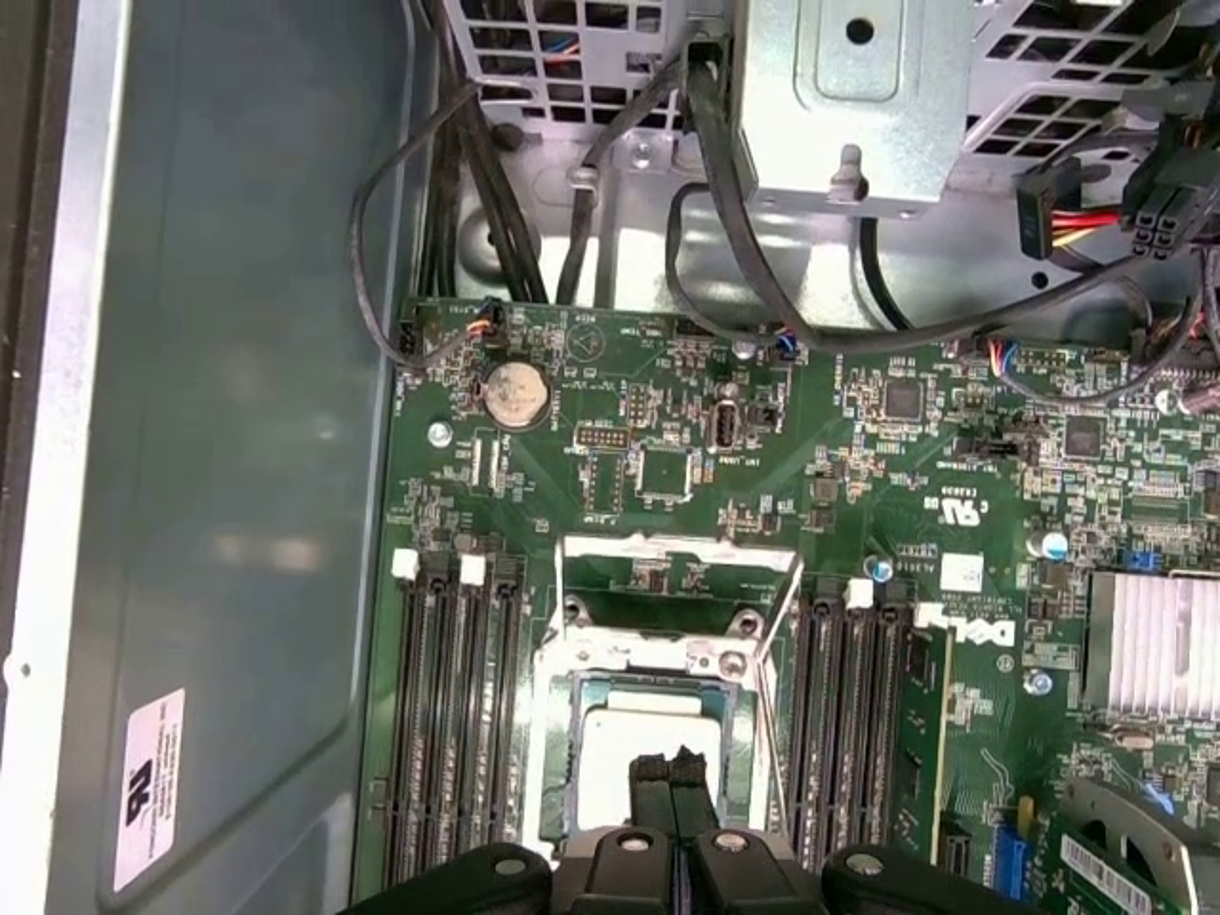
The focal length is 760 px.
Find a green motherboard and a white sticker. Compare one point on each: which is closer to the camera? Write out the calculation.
Green motherboard: pixel (883, 523), depth ≈ 23.9 cm
White sticker: pixel (155, 725), depth ≈ 13.1 cm
Depths: 13.1 < 23.9
Answer: white sticker
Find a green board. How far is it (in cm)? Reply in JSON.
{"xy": [858, 462], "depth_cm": 23.9}
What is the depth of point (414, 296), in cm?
25.2
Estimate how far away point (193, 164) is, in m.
0.129
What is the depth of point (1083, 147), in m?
0.227
